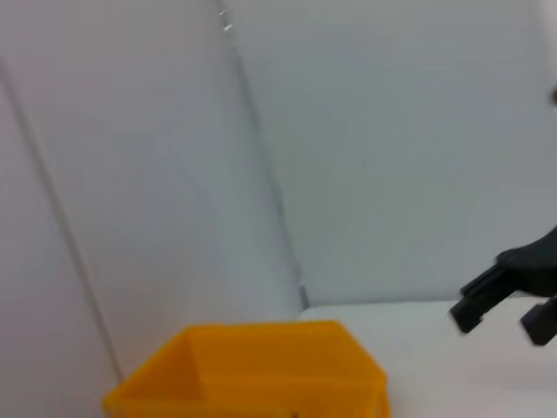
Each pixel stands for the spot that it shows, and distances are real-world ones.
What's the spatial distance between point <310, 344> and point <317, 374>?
The distance is about 0.032 meters.
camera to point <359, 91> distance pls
Estimated at 0.731 meters.
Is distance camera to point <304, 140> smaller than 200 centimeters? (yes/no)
Yes.
